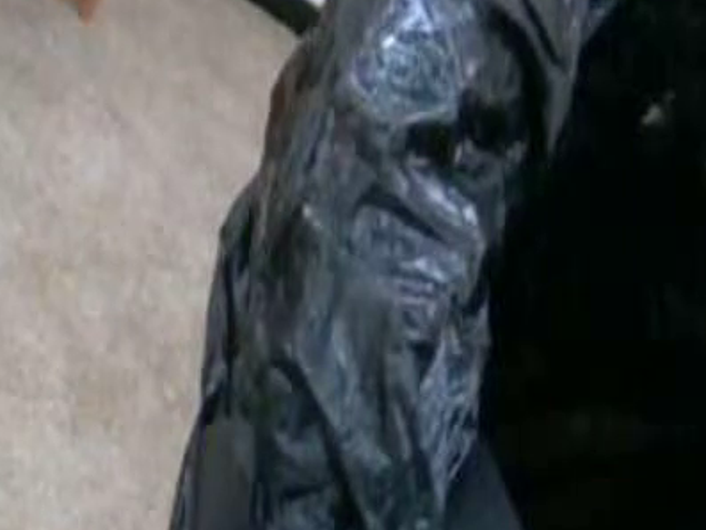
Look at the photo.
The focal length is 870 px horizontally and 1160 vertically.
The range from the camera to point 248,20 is 136.1 cm.
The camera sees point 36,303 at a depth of 70.7 cm.
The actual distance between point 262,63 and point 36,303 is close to 64.6 cm.
